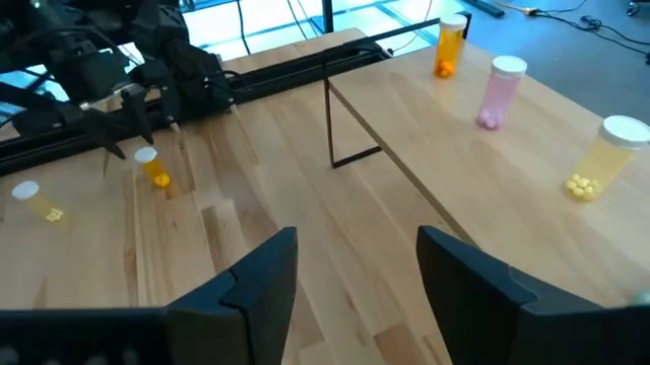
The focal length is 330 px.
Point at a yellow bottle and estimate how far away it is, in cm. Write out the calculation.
Location: (624, 132)
Endpoints: (592, 144), (620, 171)
Span in the image = √((620 − 592)² + (171 − 144)²) = 39 px
Actual span ≈ 2.6 cm
Depth = focal length × actual span ÷ span in the image = 330 × 2.6 ÷ 39 = 22.0 cm
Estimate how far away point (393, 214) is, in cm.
42.8
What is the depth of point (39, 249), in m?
0.42
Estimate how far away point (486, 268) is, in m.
0.07
